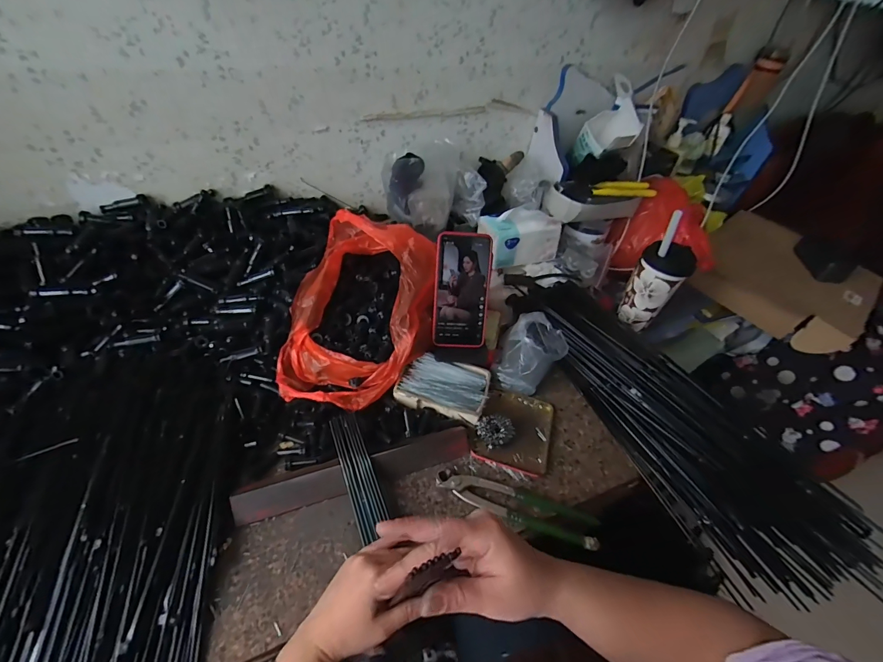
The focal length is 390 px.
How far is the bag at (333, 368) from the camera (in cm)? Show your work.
Edge pixels: (388, 223), (342, 408)
Real size parallel to the image plane ≈ 27.7 cm
Apparent size = sqrt((388 - 342)^2 + (408 - 223)^2) = 191 px
Depth = focal length * real size / apparent size = 390 * 27.7 / 191 = 56.6 cm
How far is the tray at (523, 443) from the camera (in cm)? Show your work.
Edge pixels: (472, 438), (547, 463)
Real size parallel to the image plane ≈ 11.2 cm
Apparent size = sqrt((547 - 472)^2 + (463 - 438)^2) = 79 px
Depth = focal length * real size / apparent size = 390 * 11.2 / 79 = 55.3 cm
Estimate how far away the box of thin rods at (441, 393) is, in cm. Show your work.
Edge pixels: (402, 375), (487, 399)
Real size parallel to the image plane ≈ 12.9 cm
Apparent size = sqrt((487 - 402)^2 + (399 - 375)^2) = 88 px
Depth = focal length * real size / apparent size = 390 * 12.9 / 88 = 57.2 cm
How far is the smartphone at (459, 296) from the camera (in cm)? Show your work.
Edge pixels: (465, 232), (460, 347)
Real size parallel to the image plane ≈ 16.6 cm
Apparent size = sqrt((465 - 460)^2 + (347 - 232)^2) = 115 px
Depth = focal length * real size / apparent size = 390 * 16.6 / 115 = 56.3 cm
